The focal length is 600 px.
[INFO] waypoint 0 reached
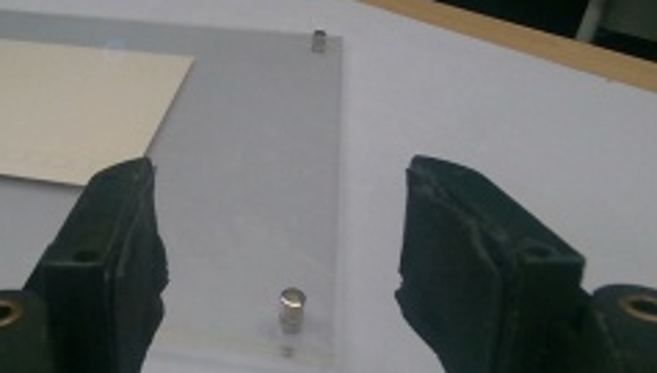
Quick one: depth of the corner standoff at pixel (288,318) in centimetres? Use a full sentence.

The corner standoff at pixel (288,318) sits 20.3 cm from the camera.

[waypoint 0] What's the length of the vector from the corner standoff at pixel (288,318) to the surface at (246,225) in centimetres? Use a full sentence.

The segment joining the corner standoff at pixel (288,318) and the surface at (246,225) has a length of 5.0 cm.

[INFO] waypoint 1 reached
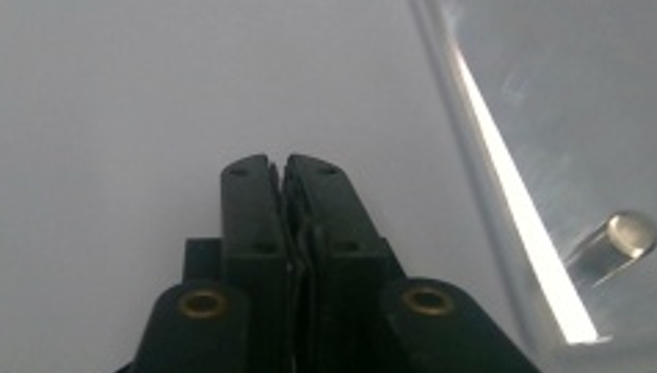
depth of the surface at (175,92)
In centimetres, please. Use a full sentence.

The range from the camera to the surface at (175,92) is 13.2 cm.

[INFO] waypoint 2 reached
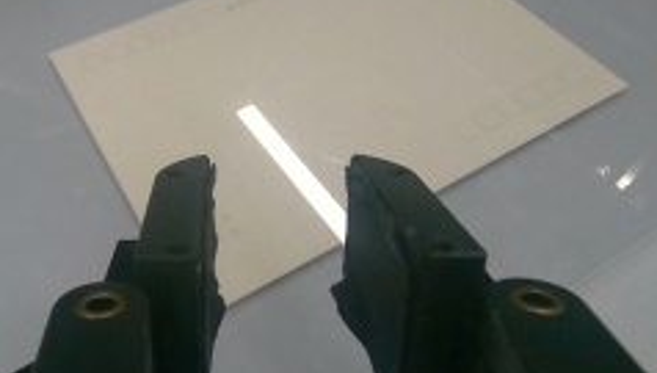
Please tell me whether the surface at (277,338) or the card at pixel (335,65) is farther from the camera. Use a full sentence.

Depth comparison of the surface at (277,338) and the card at pixel (335,65): the farther is the card at pixel (335,65).

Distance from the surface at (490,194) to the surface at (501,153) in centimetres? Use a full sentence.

Going straight from the surface at (501,153) to the surface at (490,194) covers 1.9 cm.

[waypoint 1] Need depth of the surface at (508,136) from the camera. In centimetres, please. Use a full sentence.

The surface at (508,136) has a depth from the camera of 13.1 cm.

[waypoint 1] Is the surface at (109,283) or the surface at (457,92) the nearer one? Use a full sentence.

Comparing the surface at (109,283) and the surface at (457,92), the smaller distance from the camera belongs to the surface at (109,283).

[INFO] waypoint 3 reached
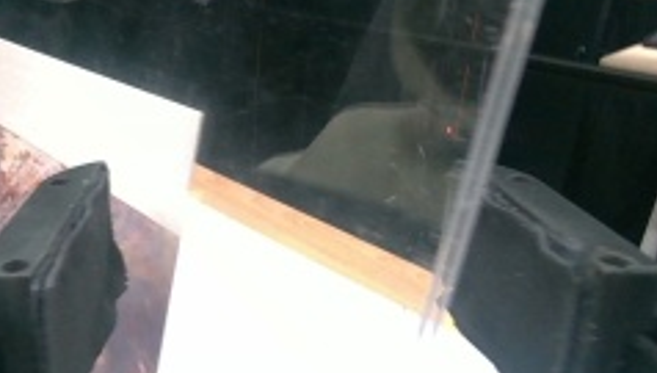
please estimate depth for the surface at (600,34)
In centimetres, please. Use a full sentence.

Seen from the camera, the surface at (600,34) lies at a depth of 156.4 cm.

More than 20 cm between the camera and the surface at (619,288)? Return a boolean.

false

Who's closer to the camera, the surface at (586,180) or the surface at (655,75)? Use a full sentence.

The surface at (586,180) and the surface at (655,75) differ in depth, and the closer of them is the surface at (655,75).

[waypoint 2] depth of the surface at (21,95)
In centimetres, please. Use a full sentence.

The camera is separated from the surface at (21,95) by 21.5 cm.

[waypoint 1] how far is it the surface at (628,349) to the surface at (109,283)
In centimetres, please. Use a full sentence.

As the crow flies, the surface at (628,349) to the surface at (109,283) is 9.5 cm.

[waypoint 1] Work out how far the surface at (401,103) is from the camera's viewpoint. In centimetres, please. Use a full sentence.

The camera sees the surface at (401,103) at a depth of 13.3 cm.

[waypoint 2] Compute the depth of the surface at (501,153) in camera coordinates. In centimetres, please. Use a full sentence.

In camera coordinates, the surface at (501,153) has a depth of 22.2 cm.

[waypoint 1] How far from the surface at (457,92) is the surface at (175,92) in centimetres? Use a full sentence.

The vector from the surface at (175,92) to the surface at (457,92) has a length of 6.1 cm.

